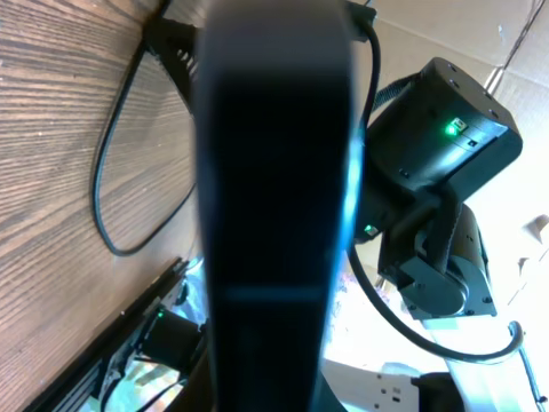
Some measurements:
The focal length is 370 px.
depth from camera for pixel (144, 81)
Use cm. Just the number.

27.2

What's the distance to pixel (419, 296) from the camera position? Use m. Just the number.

0.253

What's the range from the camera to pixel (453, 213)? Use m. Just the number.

0.236

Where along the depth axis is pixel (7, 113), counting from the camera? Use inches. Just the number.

6.5

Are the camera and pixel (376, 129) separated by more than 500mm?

no

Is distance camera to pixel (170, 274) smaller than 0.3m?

no

